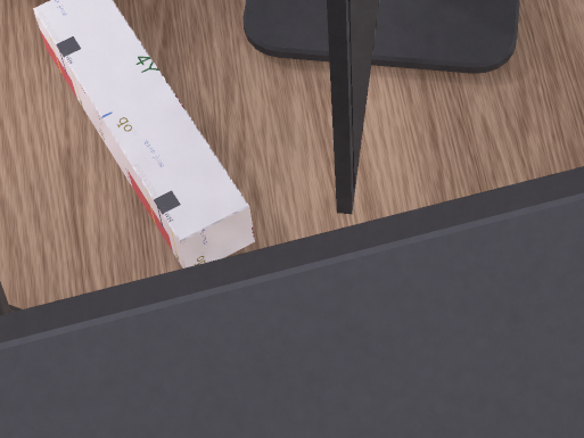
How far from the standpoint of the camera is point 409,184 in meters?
0.869

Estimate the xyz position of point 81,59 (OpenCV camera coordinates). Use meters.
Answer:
(-0.123, -0.093, 0.875)

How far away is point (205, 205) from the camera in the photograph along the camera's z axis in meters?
0.820

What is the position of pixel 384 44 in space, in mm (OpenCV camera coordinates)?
(56, -106, 908)

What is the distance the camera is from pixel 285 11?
92.5 centimetres

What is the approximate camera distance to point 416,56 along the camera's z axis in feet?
2.962

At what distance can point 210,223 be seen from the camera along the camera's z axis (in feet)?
2.671

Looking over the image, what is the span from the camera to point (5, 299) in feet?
2.230

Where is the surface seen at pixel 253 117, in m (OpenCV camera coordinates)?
(-0.023, -0.061, 0.898)

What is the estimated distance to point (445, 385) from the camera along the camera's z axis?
389 millimetres

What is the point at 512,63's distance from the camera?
909 mm

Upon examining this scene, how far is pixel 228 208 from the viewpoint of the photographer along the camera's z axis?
818 millimetres
